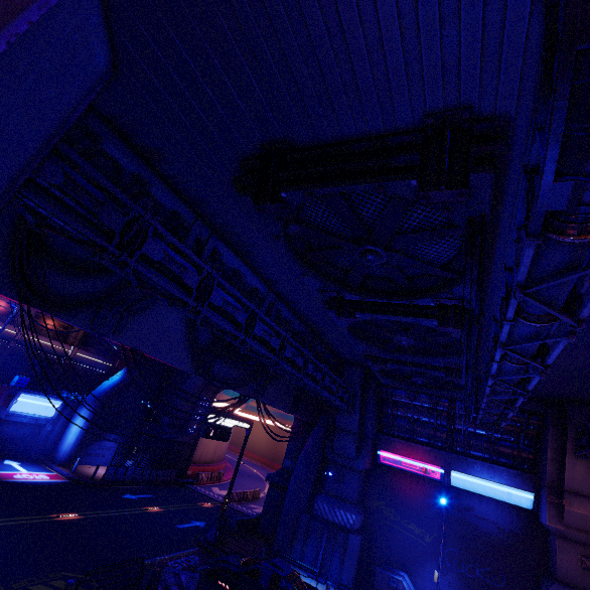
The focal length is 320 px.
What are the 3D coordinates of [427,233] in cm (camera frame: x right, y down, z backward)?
(292, -137, -696)

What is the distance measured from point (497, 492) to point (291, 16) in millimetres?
26248

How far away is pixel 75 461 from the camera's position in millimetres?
28043

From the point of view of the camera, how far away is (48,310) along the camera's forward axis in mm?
9309

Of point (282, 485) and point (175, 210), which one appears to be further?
point (282, 485)

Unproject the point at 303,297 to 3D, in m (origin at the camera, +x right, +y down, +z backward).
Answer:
(0.42, 0.10, -14.54)

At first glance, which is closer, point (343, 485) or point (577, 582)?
point (577, 582)

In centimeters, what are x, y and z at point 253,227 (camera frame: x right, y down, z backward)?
(-133, -220, -1039)

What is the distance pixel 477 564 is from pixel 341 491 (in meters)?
8.83

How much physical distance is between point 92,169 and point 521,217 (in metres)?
7.73

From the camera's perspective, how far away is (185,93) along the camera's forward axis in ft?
21.5

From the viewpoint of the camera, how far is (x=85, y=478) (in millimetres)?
25241

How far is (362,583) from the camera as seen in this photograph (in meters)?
19.9

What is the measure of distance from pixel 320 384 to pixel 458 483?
1335cm

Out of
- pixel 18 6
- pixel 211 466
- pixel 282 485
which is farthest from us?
pixel 211 466

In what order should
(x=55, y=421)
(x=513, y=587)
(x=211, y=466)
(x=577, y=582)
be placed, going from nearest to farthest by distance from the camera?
(x=577, y=582) → (x=513, y=587) → (x=55, y=421) → (x=211, y=466)

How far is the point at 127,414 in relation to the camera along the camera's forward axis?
105 feet

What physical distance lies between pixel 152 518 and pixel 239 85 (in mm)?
25971

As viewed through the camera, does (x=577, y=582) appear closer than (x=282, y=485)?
Yes

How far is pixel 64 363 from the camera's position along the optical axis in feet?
111

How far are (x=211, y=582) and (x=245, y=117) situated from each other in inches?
795

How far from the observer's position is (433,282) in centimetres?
883

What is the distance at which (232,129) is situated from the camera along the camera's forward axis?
704 cm
